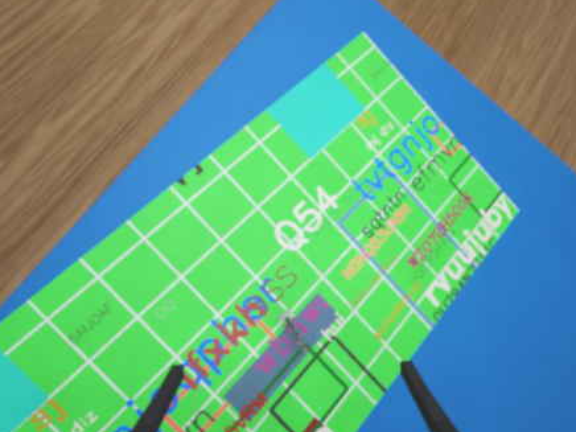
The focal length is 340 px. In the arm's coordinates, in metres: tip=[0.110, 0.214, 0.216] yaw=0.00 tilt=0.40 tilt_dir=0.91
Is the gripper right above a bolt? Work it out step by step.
Bolt: at (292, 328)
Spot straight below the gripper: (253, 324)
Offset right in the image ≈ 0.033 m
Offset up in the image ≈ -0.004 m
Image right, in the arm's axes = (cos(yaw), sin(yaw)) = (cos(0.00), sin(0.00)) = (1.000, 0.000)
Image up, in the arm's axes = (-sin(yaw), cos(yaw)) = (0.000, 1.000)
Move = offset right * image right + offset up * image up = 0.033 * (1.000, 0.000) + (-0.004) * (0.000, 1.000) = (0.033, -0.004) m
New position = tip + move = (0.110, 0.214) + (0.033, -0.004) = (0.143, 0.210) m
Length of the move = sqrt(0.033^2 + (-0.004)^2) = 0.033 m
Lined up (within 0.02 m)? 0.033 >= 0.02, so no
